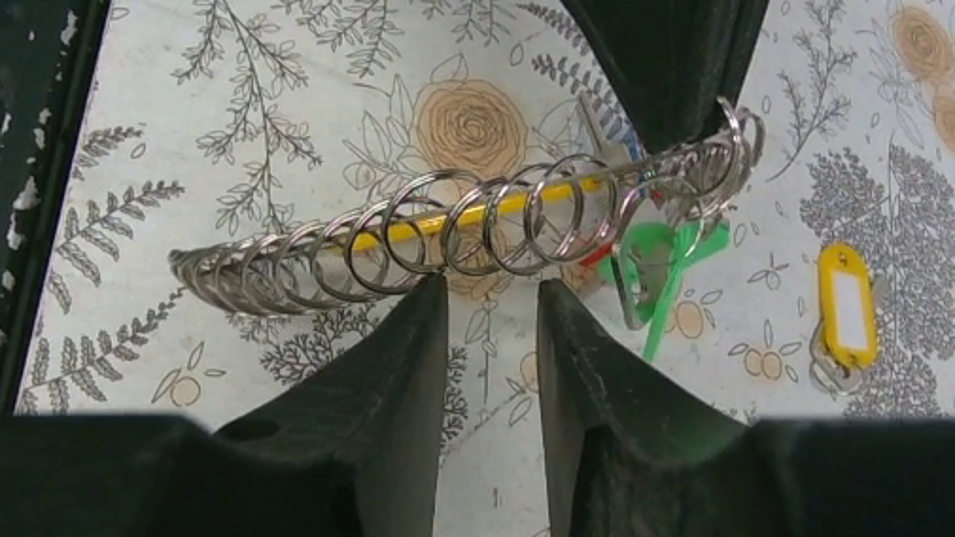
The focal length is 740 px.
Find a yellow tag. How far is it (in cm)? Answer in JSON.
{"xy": [848, 301], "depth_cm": 27.8}
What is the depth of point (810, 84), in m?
0.309
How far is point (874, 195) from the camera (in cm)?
30.4
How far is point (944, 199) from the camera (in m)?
0.319
